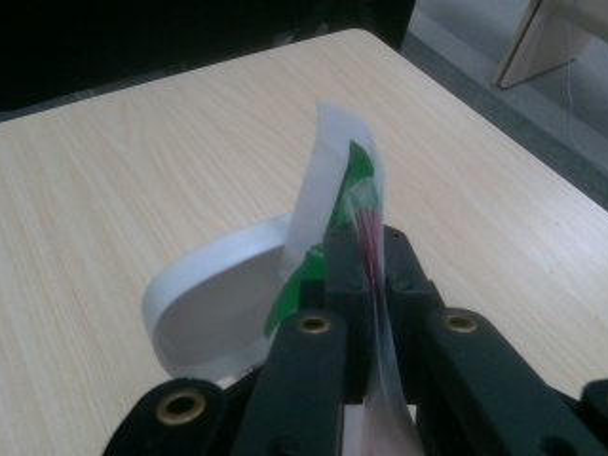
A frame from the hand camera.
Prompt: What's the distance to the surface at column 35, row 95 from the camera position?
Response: Approximately 74.6 cm.

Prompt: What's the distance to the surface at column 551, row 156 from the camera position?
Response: Approximately 139.3 cm.

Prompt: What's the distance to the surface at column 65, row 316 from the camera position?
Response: Approximately 29.5 cm.

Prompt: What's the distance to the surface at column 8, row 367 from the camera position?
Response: Approximately 27.2 cm.

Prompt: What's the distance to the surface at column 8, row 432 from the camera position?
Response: Approximately 25.0 cm.

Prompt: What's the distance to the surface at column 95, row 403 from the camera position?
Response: Approximately 26.2 cm.

